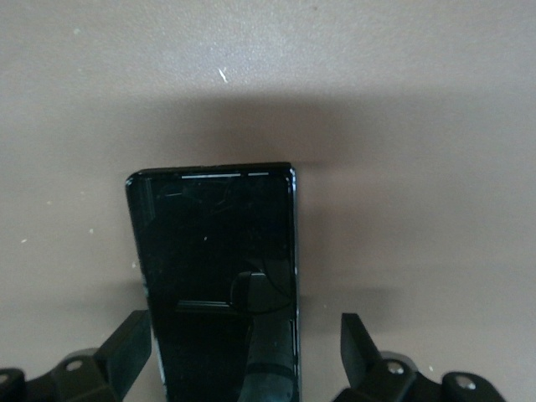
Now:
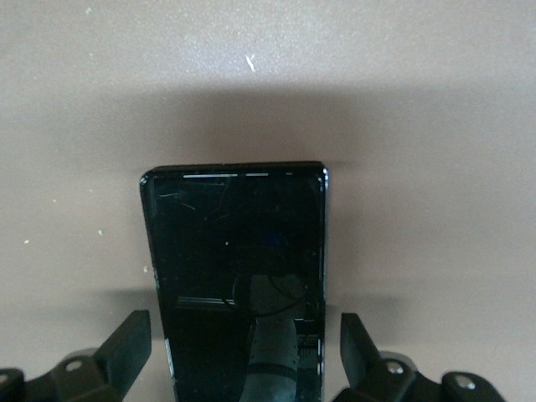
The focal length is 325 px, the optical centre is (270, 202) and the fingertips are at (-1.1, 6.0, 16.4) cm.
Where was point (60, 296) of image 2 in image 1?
[56, 291]
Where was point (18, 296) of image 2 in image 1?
[17, 292]
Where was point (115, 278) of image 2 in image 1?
[107, 273]
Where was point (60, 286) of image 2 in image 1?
[56, 282]
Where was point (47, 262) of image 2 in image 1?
[43, 259]
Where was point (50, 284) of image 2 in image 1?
[46, 280]
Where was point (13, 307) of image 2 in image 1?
[12, 302]
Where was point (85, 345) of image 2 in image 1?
[83, 342]
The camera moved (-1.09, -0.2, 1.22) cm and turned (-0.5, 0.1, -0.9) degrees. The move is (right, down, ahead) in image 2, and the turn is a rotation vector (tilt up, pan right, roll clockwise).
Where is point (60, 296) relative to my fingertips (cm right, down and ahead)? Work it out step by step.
Same point in image 1: (56, 291)
Lens distortion: small
Corrected for the turn = (56, 291) rotated by (0.5, -0.1, 0.9) degrees = (54, 285)
Disparity in y = 285 - 296 = -11 px
Pixels from centre = 285 - 202 = 83 px
Depth = (focal length · move down - pixels from centre · move ahead) / disparity = (325 · (-0.2) - 83 · 1.22) / (-11) = (-65 - 101.26) / (-11) = -166.26 / (-11) = 15.1 cm
Right of the camera ≈ -9.9 cm
Down from the camera ≈ 4.5 cm
From the fingertips = (right, down, depth) - fingertips = (-9.9, 4.5, 15.1) - (-1.1, 6.0, 16.4) = (-8.8, -1.5, -1.3) cm
Would the fingertips close on that exact spot? no
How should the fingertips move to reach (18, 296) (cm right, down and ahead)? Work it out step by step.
Same point in image 1: (17, 292)
Lens distortion: small
Corrected for the turn = (17, 292) rotated by (0.5, -0.1, 0.9) degrees = (15, 285)
Disparity in y = 285 - 296 = -11 px
Pixels from centre = 285 - 202 = 83 px
Depth = (focal length · move down - pixels from centre · move ahead) / disparity = (325 · (-0.2) - 83 · 1.22) / (-11) = (-65 - 101.26) / (-11) = -166.26 / (-11) = 15.1 cm
Right of the camera ≈ -11.8 cm
Down from the camera ≈ 4.5 cm
From the fingertips = (right, down, depth) - fingertips = (-11.8, 4.5, 15.1) - (-1.1, 6.0, 16.4) = (-10.7, -1.5, -1.3) cm
Would the fingertips close on that exact spot? no
